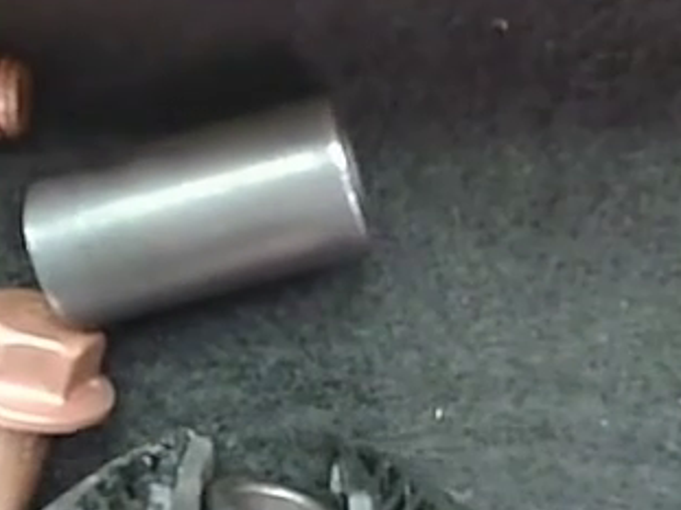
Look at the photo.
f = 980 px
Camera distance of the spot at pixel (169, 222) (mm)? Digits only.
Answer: 104
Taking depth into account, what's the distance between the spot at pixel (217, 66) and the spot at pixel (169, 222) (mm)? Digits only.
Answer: 19
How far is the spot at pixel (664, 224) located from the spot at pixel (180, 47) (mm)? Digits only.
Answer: 57
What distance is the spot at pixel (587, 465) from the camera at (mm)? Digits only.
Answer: 117
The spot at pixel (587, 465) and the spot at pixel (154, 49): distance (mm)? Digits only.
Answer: 70
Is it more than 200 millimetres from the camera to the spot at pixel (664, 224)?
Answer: no
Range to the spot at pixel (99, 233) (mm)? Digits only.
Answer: 105
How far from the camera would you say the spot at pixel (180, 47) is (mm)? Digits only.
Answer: 111
